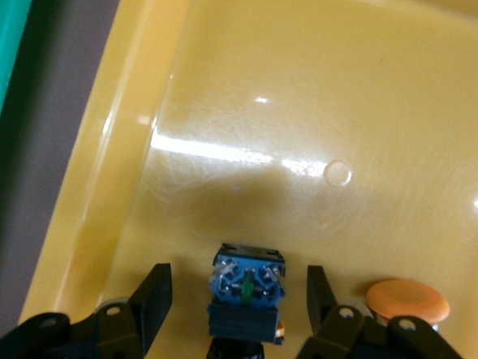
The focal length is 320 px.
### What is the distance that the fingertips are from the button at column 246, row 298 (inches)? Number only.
0.6

